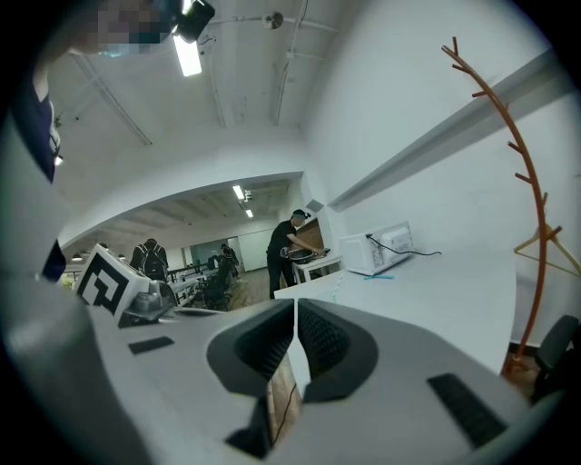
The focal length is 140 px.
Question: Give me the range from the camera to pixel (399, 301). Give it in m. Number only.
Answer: 0.39

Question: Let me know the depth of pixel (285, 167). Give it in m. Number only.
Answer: 2.06

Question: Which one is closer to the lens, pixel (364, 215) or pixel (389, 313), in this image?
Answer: pixel (389, 313)

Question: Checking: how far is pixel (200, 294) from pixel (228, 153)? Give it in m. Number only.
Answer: 2.56

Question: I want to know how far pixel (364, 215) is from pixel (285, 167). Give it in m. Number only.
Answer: 1.39

